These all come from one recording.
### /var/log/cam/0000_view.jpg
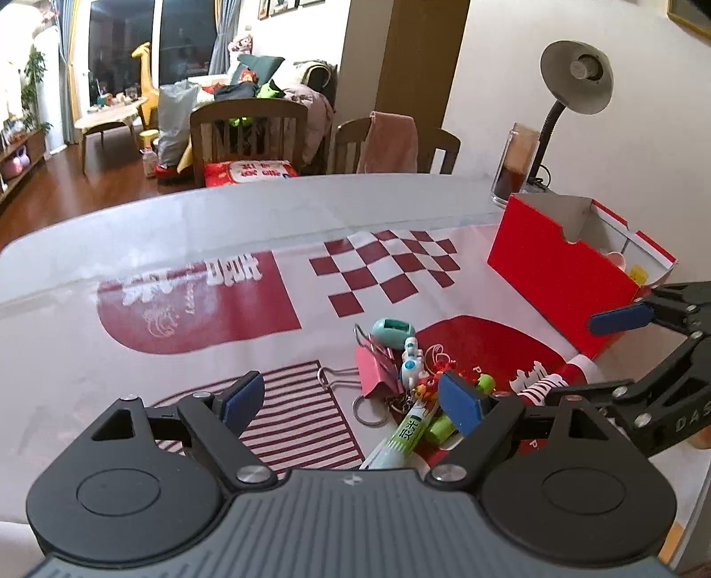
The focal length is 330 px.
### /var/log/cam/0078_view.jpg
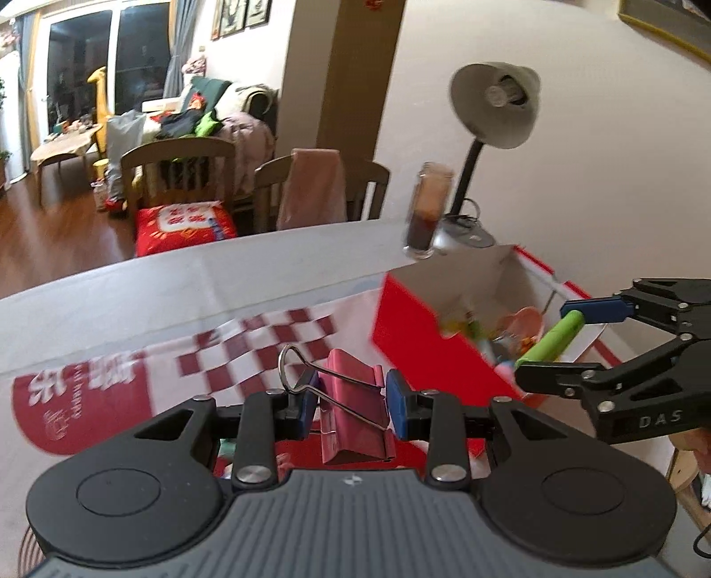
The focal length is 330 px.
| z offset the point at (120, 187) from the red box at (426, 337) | 147 centimeters |
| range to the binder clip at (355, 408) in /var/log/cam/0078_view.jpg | 14 centimeters |
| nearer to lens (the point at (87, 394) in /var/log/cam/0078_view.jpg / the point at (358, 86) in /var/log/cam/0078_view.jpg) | The point at (87, 394) in /var/log/cam/0078_view.jpg |
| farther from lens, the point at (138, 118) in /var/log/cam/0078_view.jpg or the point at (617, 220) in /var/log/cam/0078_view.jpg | The point at (138, 118) in /var/log/cam/0078_view.jpg |
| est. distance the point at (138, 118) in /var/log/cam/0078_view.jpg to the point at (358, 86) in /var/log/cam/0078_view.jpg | 151 centimeters |
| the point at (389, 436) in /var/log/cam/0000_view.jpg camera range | 23 centimeters |
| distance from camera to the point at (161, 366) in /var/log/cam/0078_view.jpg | 34 centimeters |
